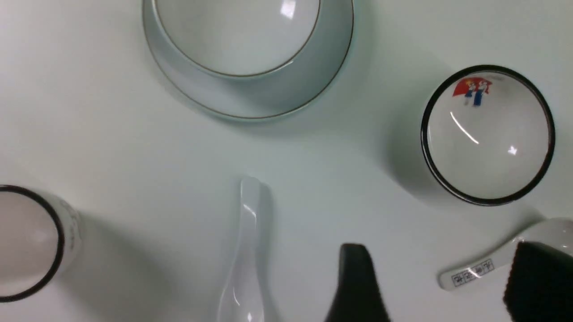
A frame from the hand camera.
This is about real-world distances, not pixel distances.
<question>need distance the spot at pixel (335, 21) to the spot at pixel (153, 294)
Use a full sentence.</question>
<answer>distance from the spot at pixel (335, 21) to the spot at pixel (153, 294) is roughly 28.8 cm</answer>
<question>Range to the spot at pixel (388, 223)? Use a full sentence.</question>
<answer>The spot at pixel (388, 223) lies at roughly 37.6 cm from the camera.</answer>
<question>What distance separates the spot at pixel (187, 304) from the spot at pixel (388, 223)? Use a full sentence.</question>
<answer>As the crow flies, the spot at pixel (187, 304) to the spot at pixel (388, 223) is 19.4 cm.</answer>
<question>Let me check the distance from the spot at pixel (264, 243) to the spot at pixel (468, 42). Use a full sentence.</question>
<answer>Measured in 3D, the distance from the spot at pixel (264, 243) to the spot at pixel (468, 42) is 26.9 cm.</answer>
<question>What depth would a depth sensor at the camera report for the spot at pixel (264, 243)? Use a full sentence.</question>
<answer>The camera's distance to the spot at pixel (264, 243) comes out to 36.5 cm.</answer>
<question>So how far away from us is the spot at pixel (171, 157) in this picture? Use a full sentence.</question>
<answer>The spot at pixel (171, 157) is at a depth of 35.9 cm.</answer>
